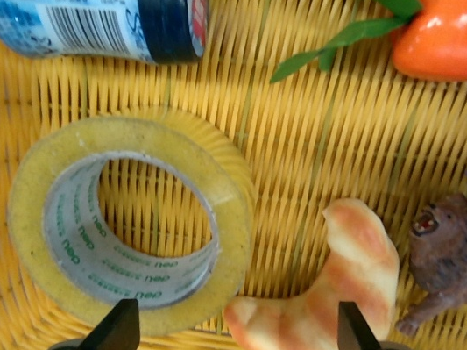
With x set to the tape's center column, would img[:, x:] contain the striped croissant toy's center? yes
Where would the yellow basket seen at [383, 138] land, bottom or top, once the image is given a quarter-turn clockwise? bottom
Suppose a robot drags the tape a little to the right. Relative to the image, is that toward the centre or away from the centre? toward the centre
If you were aiming the camera, would you swing it left or right to put the yellow basket seen at [383, 138] dead centre? right
